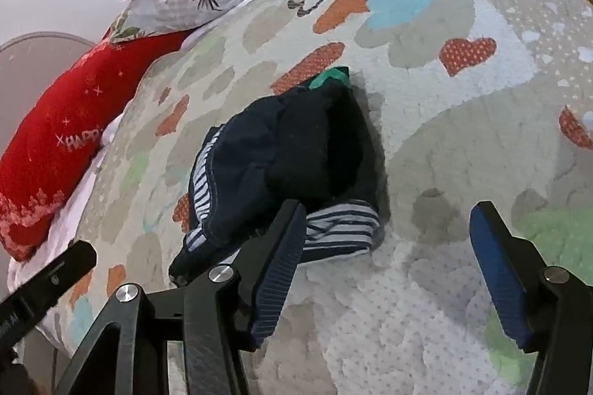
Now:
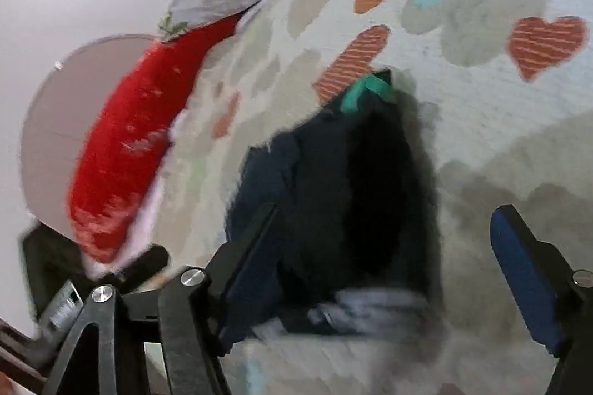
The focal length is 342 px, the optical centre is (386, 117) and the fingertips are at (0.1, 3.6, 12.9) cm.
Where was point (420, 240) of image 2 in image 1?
[373, 178]
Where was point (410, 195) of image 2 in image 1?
[365, 147]
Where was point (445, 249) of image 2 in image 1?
[390, 187]
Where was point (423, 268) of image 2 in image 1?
[375, 197]
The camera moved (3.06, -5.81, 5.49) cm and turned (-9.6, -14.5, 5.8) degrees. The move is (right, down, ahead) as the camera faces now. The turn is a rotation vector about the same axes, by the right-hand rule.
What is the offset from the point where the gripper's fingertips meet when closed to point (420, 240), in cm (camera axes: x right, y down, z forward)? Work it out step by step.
Match in image 1: (373, 178)
Lens distortion: small
With the camera's turn undone = (373, 178) rotated by (9.6, 14.5, -5.8) degrees = (464, 117)
Parallax in y = 117 - 240 = -123 px
Pixels from centre = 117 - 117 = 0 px
Depth = (focal length * move down - pixels from centre * move ahead) / parallax = (342 * (-5.81) - 0 * 5.49) / (-123) = (-1987.02 - 0) / (-123) = -1987.02 / (-123) = 16.2 cm
Right of the camera ≈ 1.7 cm
Down from the camera ≈ 6.1 cm
From the fingertips = (right, down, depth) - fingertips = (1.7, 6.1, 16.2) - (0.1, 3.6, 12.9) = (1.6, 2.5, 3.3) cm
Is that point where the fingertips would close? no
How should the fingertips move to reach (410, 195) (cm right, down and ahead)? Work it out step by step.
Match in image 1: (365, 147)
Lens distortion: small
With the camera's turn undone = (365, 147) rotated by (9.6, 14.5, -5.8) degrees = (453, 87)
Parallax in y = 87 - 195 = -108 px
Pixels from centre = 87 - 117 = -30 px
Depth = (focal length * move down - pixels from centre * move ahead) / parallax = (342 * (-5.81) - (-30) * 5.49) / (-108) = (-1987.02 - (-164.7)) / (-108) = -1822.32 / (-108) = 16.9 cm
Right of the camera = (x - centre x) * depth / focal length = (410 - 386) * 16.9 / 342 = 1.2 cm
Down from the camera = (y - centre y) * depth / focal length = (195 - 117) * 16.9 / 342 = 3.9 cm
From the fingertips = (right, down, depth) - fingertips = (1.2, 3.9, 16.9) - (0.1, 3.6, 12.9) = (1.1, 0.3, 4.0) cm
Is that point where the fingertips would close? no
